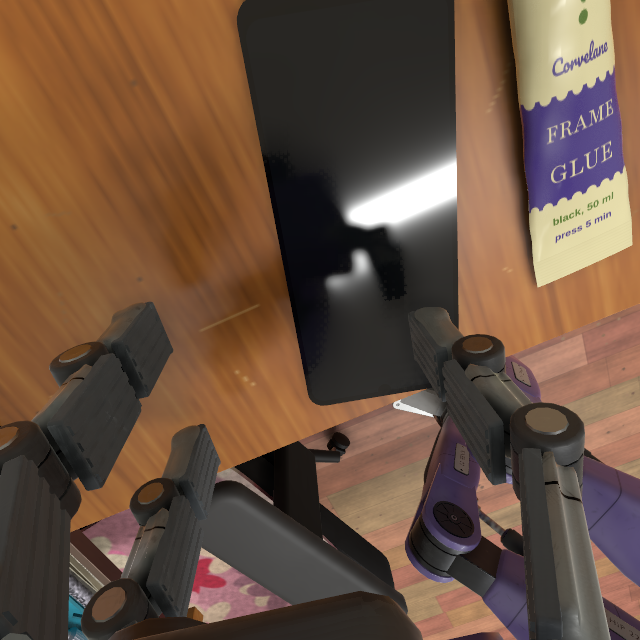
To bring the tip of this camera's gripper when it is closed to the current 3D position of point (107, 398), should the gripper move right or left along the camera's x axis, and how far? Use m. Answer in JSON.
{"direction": "left", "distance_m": 0.047}

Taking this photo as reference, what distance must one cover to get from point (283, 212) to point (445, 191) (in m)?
0.06

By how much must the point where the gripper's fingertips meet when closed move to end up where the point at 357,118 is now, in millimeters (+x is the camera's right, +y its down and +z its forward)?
(20, -94, 5)

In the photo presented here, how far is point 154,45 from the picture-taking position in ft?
0.48

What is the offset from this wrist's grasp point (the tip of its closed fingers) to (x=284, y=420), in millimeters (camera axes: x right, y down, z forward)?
(-11, 26, 61)

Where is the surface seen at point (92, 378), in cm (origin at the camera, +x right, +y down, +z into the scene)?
(-5.5, 1.4, 10.8)

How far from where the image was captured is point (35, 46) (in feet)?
0.47

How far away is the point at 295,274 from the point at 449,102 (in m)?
0.09

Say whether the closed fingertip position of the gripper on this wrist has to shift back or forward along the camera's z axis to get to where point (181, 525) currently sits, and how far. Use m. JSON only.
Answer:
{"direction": "back", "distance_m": 0.018}

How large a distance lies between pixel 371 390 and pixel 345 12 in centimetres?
14.9

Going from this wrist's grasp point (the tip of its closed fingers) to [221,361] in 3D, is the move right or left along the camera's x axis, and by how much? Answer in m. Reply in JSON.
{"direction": "left", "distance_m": 0.038}

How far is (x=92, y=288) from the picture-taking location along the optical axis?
0.587 ft

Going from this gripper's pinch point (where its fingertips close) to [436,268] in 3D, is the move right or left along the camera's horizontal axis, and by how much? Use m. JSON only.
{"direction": "right", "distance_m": 0.055}

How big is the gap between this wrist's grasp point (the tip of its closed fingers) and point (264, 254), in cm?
5.8

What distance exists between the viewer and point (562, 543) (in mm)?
74

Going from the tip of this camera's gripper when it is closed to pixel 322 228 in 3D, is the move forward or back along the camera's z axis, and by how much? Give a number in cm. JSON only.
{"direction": "forward", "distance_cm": 2.1}

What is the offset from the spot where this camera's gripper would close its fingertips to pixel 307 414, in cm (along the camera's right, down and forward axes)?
(0.0, 2.3, 6.1)

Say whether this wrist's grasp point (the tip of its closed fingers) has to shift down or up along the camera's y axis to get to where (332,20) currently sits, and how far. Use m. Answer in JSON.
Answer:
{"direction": "up", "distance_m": 0.120}

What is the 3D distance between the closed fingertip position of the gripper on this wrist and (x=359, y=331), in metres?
0.05

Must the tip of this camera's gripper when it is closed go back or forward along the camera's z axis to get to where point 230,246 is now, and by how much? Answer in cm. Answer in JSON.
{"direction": "forward", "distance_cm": 2.4}
